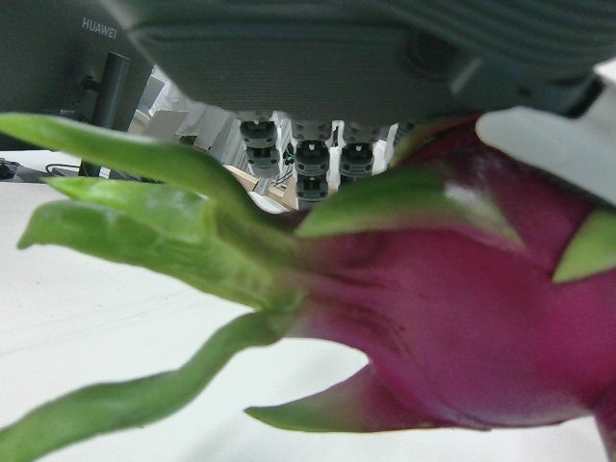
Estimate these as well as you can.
Q1. How far into the scene is the fruit at [463, 326], counting from the camera?
A1. 11 cm from the camera.

